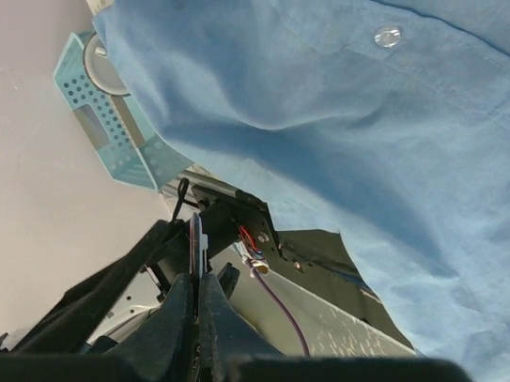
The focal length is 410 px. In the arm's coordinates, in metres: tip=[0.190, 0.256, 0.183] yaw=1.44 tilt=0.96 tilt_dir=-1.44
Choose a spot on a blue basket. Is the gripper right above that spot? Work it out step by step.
Blue basket: at (147, 164)
Spot straight below the gripper: (475, 87)
Offset right in the picture ~ -0.241 m
Offset up in the picture ~ -0.266 m
Picture right, in the arm's axes = (cos(yaw), sin(yaw)) = (cos(1.44), sin(1.44)) = (0.130, 0.991)
Picture up, in the arm's axes = (-sin(yaw), cos(yaw)) = (-0.991, 0.130)
Move = offset right * picture right + offset up * picture up = -0.241 * (0.130, 0.991) + (-0.266) * (-0.991, 0.130) = (0.232, -0.273) m
Goal = tip + move = (0.190, 0.256) + (0.232, -0.273) = (0.422, -0.017) m
Length of the move = sqrt(0.232**2 + (-0.273)**2) = 0.358 m
Lined up (within 0.02 m)? 0.358 >= 0.02, so no
